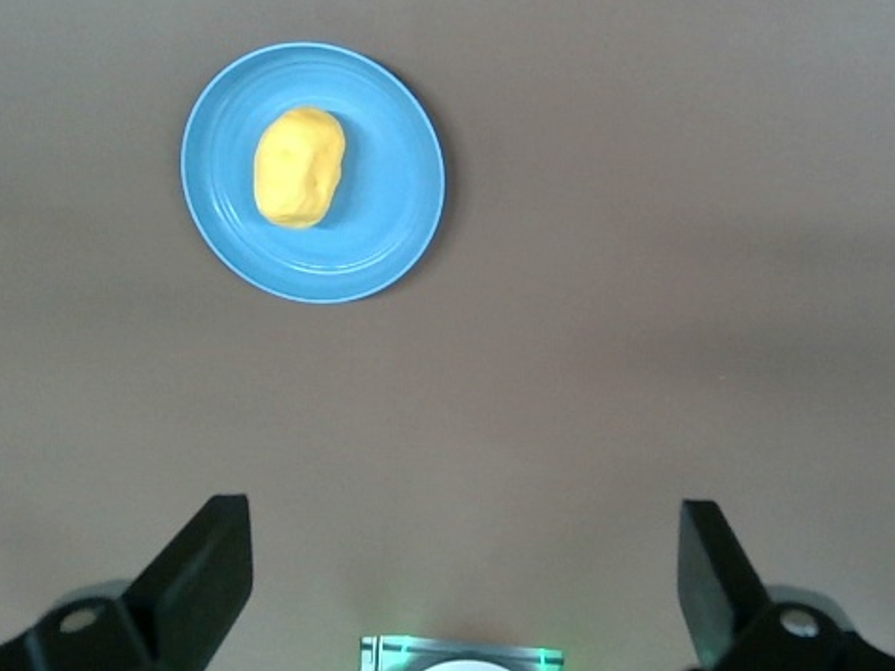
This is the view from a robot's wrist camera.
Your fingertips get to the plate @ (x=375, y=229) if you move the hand 10.0 cm to the left, 2.8 cm up and 42.0 cm forward.
